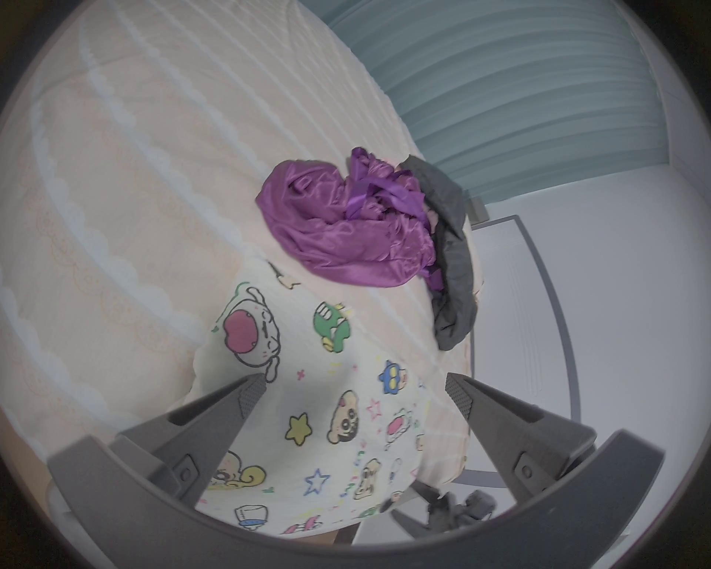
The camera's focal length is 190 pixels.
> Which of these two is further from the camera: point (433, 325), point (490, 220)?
Point (490, 220).
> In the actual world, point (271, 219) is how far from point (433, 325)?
About 16.6 in.
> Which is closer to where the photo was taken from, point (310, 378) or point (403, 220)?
Point (310, 378).
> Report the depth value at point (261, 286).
About 5.5 in.
